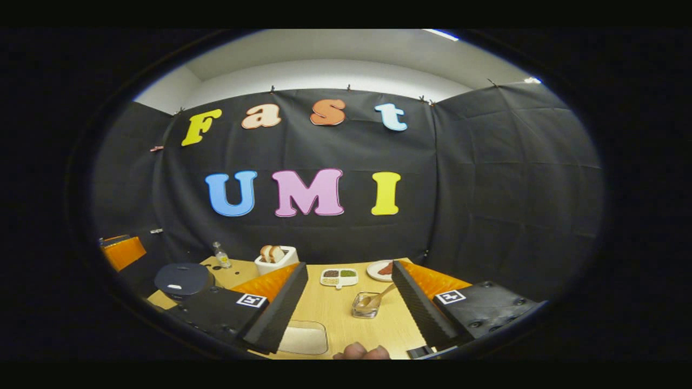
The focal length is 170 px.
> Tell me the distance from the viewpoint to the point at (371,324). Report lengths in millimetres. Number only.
374
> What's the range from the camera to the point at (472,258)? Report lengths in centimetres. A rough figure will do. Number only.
68
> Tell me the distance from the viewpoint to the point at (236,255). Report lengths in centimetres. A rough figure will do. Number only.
76
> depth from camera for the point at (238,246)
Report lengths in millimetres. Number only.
756
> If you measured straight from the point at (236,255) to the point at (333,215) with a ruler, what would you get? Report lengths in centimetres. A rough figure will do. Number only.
66
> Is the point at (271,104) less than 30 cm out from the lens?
No.
